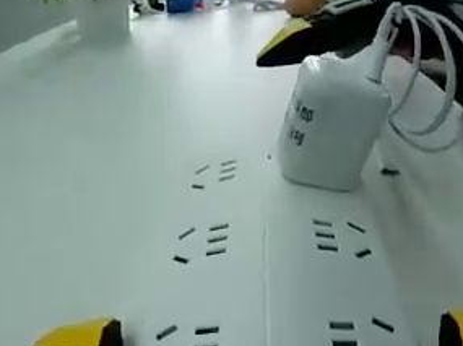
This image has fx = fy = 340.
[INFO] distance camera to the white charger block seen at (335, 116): 5 inches
